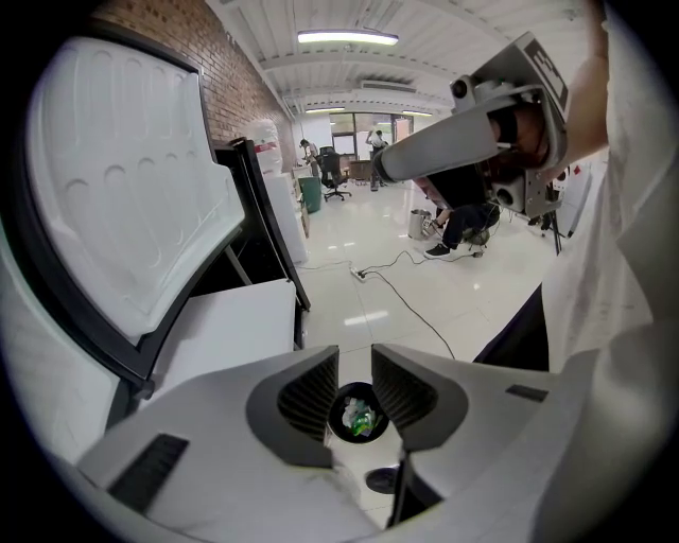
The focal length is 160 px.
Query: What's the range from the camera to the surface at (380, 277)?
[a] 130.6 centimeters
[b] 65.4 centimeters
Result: a
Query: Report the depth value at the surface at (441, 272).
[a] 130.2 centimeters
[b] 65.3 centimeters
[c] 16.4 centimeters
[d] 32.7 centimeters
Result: a
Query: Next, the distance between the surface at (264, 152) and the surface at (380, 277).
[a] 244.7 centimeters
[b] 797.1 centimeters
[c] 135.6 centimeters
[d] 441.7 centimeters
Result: c
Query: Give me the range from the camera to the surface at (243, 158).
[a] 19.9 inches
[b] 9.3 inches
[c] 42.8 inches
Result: a
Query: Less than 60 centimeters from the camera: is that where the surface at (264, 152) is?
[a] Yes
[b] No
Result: b
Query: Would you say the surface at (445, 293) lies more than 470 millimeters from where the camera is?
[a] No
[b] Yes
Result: b
